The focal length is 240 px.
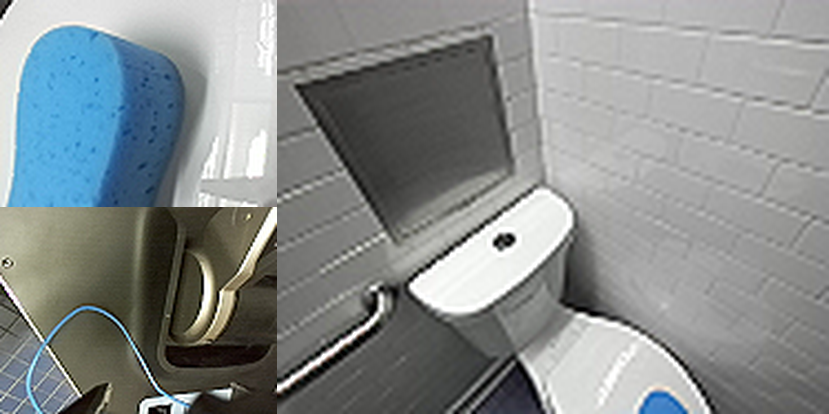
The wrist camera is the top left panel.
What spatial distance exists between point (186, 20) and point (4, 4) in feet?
1.863

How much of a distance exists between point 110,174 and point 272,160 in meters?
0.086

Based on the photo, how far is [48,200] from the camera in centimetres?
14.8

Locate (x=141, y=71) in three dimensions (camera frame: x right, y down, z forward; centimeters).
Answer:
(0.1, -1.8, 13.8)

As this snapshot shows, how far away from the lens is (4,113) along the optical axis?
14.74 inches

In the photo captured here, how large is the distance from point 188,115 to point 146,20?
8.6cm

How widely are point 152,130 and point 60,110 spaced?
59 millimetres

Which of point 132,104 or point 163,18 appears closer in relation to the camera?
point 132,104

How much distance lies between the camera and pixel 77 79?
0.473 feet

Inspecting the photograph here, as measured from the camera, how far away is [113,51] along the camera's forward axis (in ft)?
0.428

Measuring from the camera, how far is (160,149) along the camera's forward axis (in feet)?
0.507

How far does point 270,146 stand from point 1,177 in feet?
1.238

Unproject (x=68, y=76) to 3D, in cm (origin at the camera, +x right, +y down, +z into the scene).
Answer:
(-4.3, -1.6, 14.8)

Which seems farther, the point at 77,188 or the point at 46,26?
the point at 46,26

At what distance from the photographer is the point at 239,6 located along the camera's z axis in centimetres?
15.3

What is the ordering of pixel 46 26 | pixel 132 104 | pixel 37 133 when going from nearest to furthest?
pixel 132 104, pixel 37 133, pixel 46 26

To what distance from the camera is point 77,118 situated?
0.141m

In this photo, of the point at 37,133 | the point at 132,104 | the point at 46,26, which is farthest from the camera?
the point at 46,26

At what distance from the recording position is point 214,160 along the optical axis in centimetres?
15.1

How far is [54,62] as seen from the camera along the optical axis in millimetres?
157

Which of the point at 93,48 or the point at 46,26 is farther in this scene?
the point at 46,26

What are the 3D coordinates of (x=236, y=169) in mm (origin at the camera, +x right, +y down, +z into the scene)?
(56, 38, 143)

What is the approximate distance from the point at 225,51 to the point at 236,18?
21 millimetres
